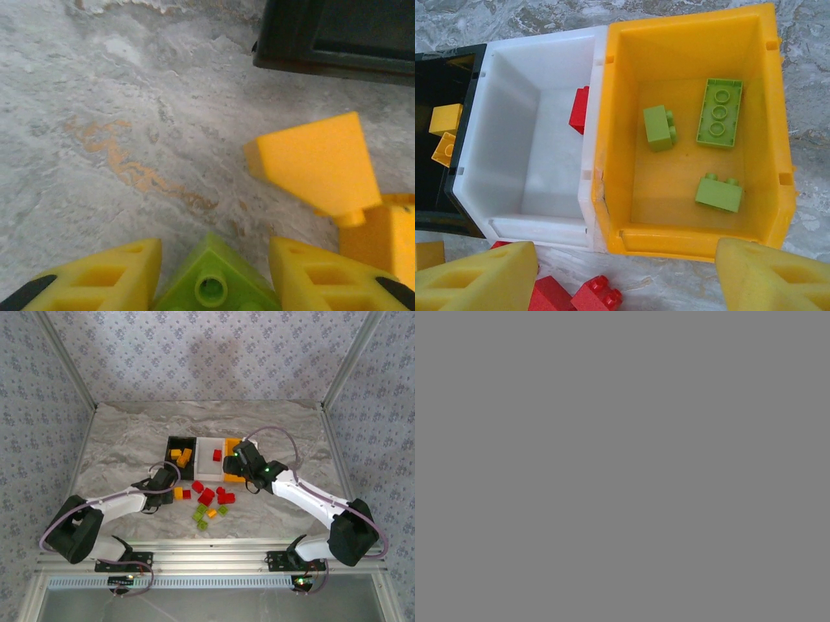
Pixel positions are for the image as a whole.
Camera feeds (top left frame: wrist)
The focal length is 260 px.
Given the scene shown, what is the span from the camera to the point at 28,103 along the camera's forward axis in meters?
0.10

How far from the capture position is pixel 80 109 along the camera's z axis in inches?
4.14

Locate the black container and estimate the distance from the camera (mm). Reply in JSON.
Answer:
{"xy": [338, 32], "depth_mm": 71}

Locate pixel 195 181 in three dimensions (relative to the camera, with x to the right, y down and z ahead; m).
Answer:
(-0.006, 0.010, 0.105)

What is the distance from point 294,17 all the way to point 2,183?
12.4 centimetres

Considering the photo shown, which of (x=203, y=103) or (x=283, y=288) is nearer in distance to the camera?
(x=283, y=288)

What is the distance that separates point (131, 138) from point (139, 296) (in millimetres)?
61

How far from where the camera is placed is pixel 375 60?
75 mm

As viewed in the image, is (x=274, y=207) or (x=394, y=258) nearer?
(x=394, y=258)

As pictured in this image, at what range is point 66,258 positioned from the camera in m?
0.10

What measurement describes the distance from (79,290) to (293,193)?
0.197ft

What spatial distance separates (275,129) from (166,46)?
58 mm

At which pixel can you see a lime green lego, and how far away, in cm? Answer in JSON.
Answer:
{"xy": [211, 288], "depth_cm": 7.3}

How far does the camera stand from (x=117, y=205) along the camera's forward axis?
0.10 meters

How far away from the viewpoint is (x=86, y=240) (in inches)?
4.06

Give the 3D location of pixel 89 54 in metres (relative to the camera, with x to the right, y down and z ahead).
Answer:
(-0.051, -0.043, 0.106)

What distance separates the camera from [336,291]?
57 mm

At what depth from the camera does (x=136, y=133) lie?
10.5 centimetres
